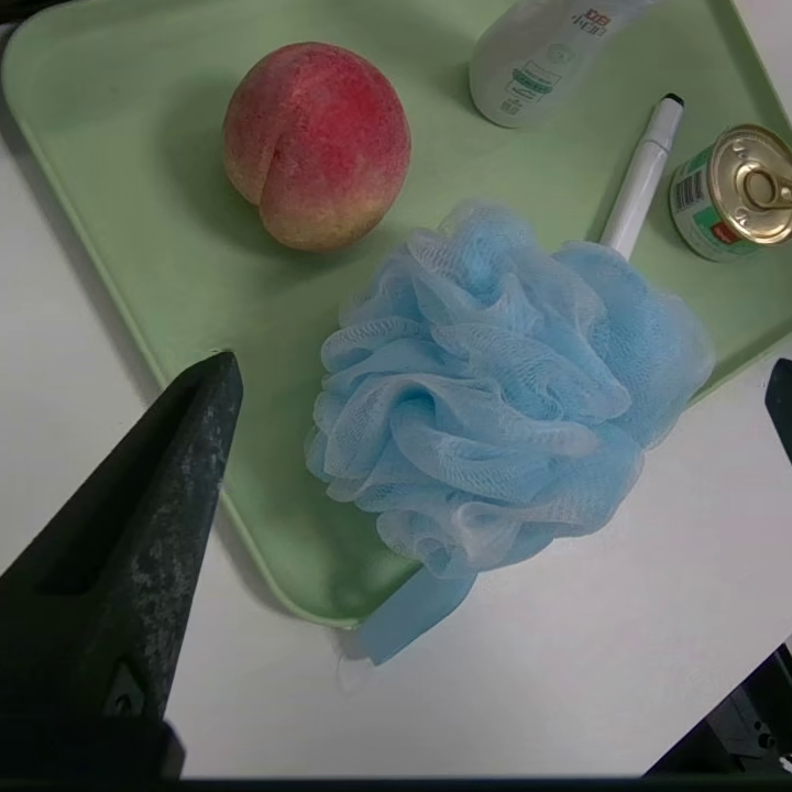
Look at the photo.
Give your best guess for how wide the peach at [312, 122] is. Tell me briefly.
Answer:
Close to 6.7cm.
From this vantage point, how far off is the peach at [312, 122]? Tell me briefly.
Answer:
23.6cm.
